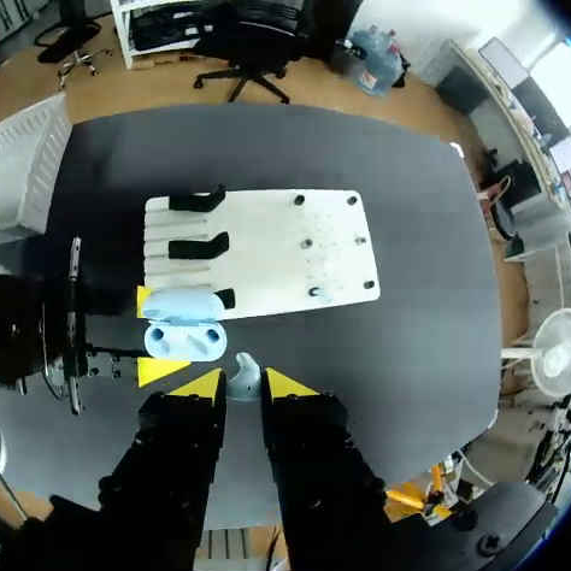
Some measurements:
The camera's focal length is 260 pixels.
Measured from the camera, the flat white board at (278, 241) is 31.0 cm away.
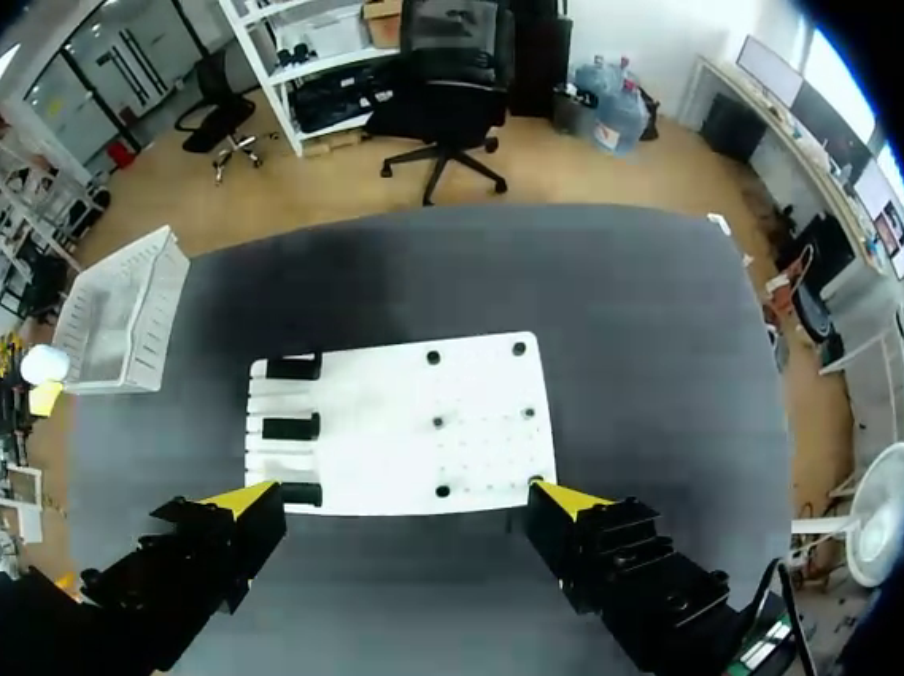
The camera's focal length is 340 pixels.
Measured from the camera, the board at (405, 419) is 30.0 cm away.
